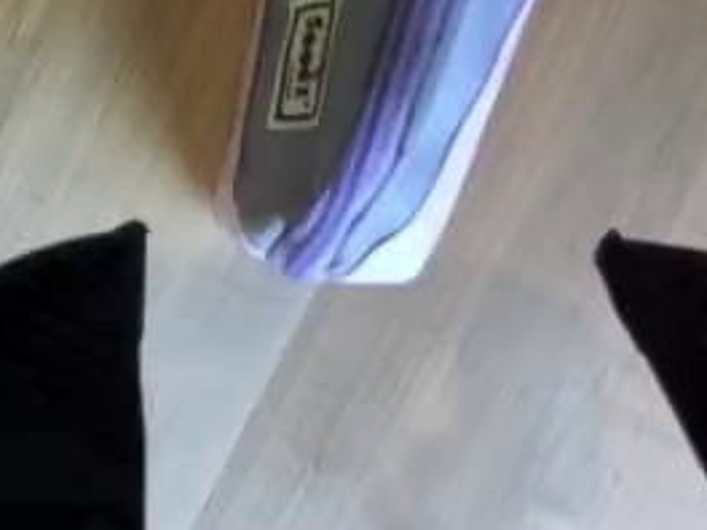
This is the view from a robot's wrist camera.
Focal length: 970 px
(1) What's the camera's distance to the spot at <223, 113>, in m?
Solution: 0.33 m.
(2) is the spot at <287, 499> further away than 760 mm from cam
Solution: No.
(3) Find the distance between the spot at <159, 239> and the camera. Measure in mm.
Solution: 323 mm.
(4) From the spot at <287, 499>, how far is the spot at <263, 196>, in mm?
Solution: 106 mm.
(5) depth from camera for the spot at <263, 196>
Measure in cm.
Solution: 28 cm.
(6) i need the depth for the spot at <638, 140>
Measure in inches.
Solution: 14 in.
